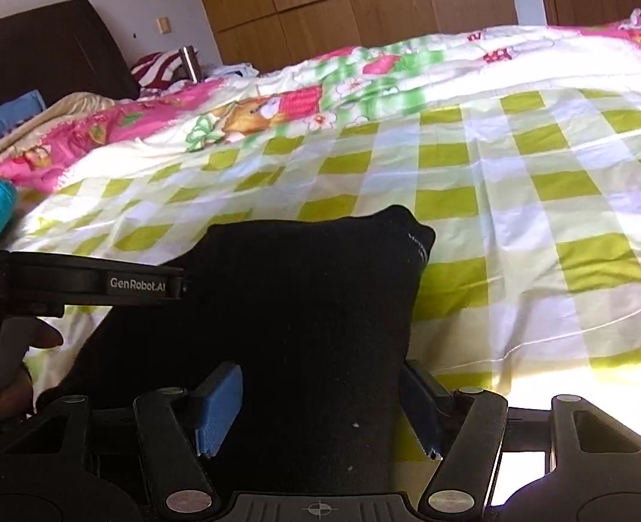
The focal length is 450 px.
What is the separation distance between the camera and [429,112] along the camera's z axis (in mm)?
569

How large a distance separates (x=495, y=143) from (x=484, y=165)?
59 millimetres

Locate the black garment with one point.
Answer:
[298, 323]

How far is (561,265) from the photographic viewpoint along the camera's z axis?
26.7 cm

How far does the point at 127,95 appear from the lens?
1501 mm

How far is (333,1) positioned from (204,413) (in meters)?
2.409

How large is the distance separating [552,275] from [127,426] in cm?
26.4

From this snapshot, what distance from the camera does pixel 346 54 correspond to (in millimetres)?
1013

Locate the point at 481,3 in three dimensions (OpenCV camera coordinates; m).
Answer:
(0.816, -1.305, 1.888)

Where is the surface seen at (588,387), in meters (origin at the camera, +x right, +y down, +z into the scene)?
(0.131, 0.061, 0.184)

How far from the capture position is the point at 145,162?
765 mm

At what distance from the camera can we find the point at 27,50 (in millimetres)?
1097

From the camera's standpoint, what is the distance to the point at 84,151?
36.91 inches

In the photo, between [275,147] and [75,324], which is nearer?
[75,324]

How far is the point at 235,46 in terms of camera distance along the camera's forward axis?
7.681 ft

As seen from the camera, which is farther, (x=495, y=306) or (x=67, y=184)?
(x=67, y=184)

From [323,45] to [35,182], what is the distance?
185.4 cm

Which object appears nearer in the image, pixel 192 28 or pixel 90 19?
pixel 90 19
